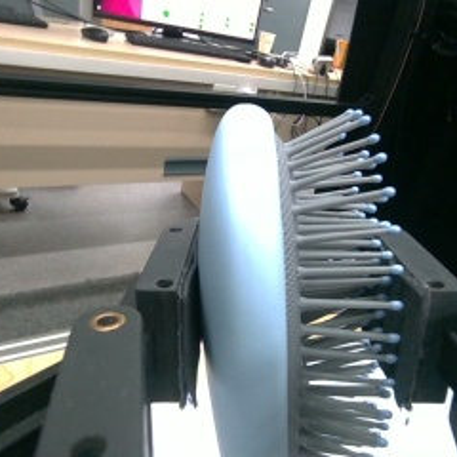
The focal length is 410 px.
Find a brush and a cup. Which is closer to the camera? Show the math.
Brush: pixel (280, 414), depth ≈ 7.4 cm
Cup: pixel (269, 37), depth ≈ 189.1 cm
Comparison: 7.4 < 189.1
Answer: brush
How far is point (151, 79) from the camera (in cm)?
120.9
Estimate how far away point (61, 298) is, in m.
1.303
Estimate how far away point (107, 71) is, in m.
1.136
